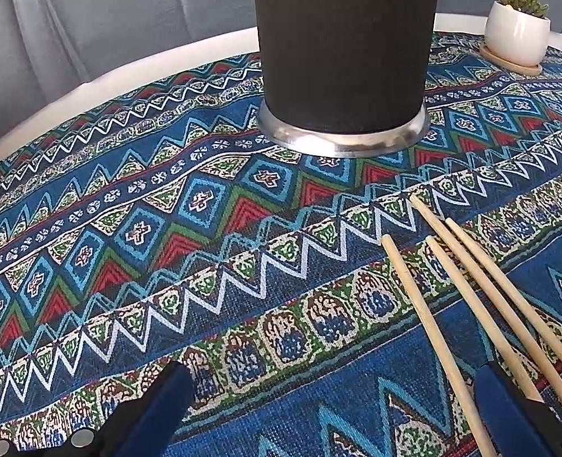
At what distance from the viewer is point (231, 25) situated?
0.393 meters

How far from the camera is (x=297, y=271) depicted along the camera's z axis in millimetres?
141

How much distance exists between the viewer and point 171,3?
0.344 meters

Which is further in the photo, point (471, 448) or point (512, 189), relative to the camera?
point (512, 189)

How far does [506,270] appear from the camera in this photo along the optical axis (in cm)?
12.7

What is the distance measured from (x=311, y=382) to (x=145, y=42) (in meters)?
0.433

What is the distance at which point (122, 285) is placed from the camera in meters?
0.147

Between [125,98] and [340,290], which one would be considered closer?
[340,290]

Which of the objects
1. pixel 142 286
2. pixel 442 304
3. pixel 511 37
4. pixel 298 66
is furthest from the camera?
pixel 511 37

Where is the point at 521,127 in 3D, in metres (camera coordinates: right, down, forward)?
(0.175, -0.083, 0.204)

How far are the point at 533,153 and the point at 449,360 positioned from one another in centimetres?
16.5

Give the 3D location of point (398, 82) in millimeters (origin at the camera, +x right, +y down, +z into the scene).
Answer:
(61, -82, 170)

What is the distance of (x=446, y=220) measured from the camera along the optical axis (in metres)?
0.149

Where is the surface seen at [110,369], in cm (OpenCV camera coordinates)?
(-7.1, 5.4, 11.9)

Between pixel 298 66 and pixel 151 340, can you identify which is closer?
pixel 151 340

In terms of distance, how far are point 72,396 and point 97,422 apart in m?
0.019

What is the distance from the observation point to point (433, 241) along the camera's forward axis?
141mm

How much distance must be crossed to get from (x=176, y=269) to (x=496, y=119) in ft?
0.794

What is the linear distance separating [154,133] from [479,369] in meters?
0.247

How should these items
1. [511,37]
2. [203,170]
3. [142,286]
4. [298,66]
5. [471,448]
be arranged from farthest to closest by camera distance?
[511,37] > [203,170] > [298,66] > [142,286] > [471,448]

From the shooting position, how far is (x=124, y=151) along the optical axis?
22.8 centimetres

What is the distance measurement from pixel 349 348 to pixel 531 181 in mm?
152

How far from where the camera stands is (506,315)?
0.111 meters
